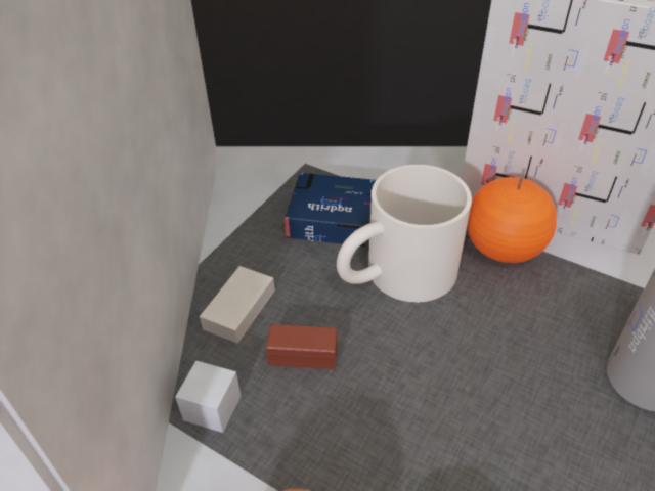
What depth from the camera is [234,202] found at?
578mm

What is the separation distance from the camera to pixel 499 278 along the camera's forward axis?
0.505m

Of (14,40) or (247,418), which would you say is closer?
(14,40)

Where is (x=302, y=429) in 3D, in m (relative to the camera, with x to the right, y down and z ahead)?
(-0.016, 0.120, 0.413)

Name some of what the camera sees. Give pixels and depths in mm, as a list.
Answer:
- block [302, 346]: 433 mm
- mug [411, 248]: 449 mm
- box [328, 208]: 533 mm

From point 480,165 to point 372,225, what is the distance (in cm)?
13.7

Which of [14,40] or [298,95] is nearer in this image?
[14,40]

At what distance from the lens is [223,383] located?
0.405m

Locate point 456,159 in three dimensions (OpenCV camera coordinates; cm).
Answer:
(12.7, -8.5, 61.9)

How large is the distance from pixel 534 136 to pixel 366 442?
267 millimetres

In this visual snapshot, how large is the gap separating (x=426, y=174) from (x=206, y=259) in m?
0.194

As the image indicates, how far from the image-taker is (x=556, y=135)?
48.3 cm

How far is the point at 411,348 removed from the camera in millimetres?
457

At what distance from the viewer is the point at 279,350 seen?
43.4 centimetres

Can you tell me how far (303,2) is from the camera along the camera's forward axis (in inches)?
28.17

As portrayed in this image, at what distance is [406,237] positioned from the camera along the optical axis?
1.455ft

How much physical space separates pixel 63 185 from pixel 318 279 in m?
0.272

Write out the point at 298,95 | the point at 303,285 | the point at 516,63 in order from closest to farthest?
1. the point at 516,63
2. the point at 303,285
3. the point at 298,95
